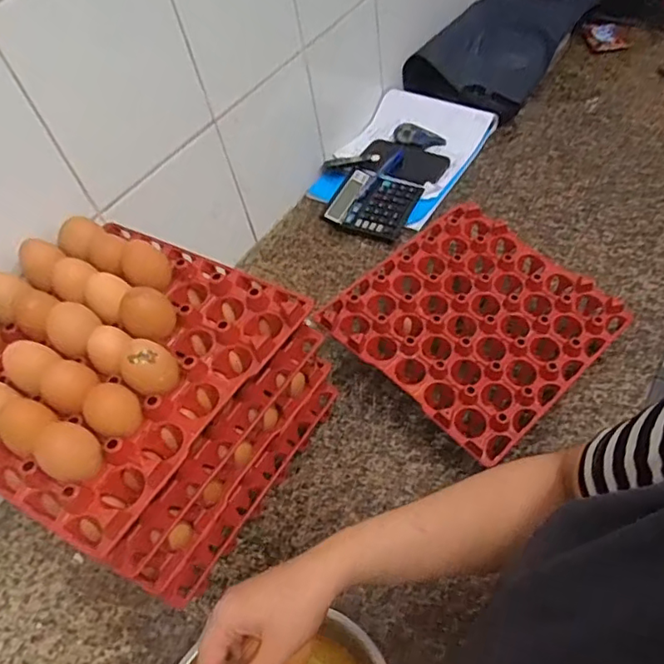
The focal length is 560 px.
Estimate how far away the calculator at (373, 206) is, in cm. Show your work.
Edge pixels: (334, 194), (408, 216)
Actual span ≈ 12.4 cm
Span in pixels = √((408 - 334)² + (216 - 194)²) = 77 px
Distance from the camera = focal length · actual span / span in pixels = 560 · 12.4 / 77 = 90.2 cm
